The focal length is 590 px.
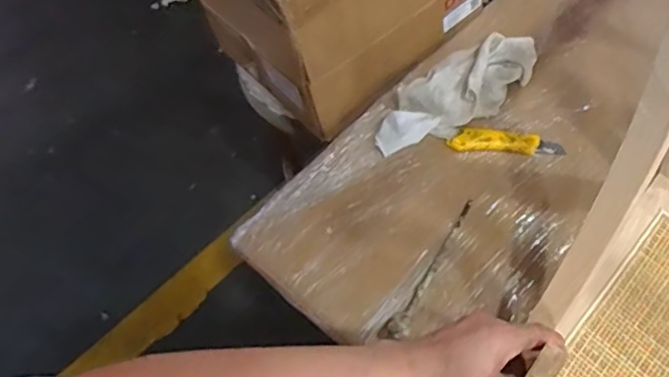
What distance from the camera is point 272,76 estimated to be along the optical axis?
972mm

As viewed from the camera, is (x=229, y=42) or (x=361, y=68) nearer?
(x=361, y=68)

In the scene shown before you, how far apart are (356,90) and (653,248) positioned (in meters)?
0.50

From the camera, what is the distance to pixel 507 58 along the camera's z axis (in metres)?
0.87

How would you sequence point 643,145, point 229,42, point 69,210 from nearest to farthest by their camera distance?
point 643,145 → point 229,42 → point 69,210

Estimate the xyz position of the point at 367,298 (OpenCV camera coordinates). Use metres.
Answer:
(0.046, 0.137, 0.779)

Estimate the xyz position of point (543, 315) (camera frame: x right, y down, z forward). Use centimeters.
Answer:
(22.4, 13.7, 62.3)

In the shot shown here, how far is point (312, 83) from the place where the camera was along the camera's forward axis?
0.86m

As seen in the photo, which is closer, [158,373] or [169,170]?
[158,373]

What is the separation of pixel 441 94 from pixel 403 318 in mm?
329

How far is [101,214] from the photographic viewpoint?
6.161ft

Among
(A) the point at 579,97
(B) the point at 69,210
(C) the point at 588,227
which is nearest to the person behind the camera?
(C) the point at 588,227

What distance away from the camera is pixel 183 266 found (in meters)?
1.71

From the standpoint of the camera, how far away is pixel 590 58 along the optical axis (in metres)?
0.93

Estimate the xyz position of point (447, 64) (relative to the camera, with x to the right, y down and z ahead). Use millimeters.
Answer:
(178, -195, 902)

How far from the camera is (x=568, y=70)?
923mm

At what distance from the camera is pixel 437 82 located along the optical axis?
34.31 inches

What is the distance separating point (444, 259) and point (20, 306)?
126.9 cm

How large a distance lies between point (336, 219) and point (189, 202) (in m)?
1.15

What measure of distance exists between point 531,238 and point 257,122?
126.2 centimetres

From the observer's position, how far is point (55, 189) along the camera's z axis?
6.326ft

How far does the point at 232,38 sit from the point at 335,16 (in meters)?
0.25

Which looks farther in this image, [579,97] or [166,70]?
[166,70]
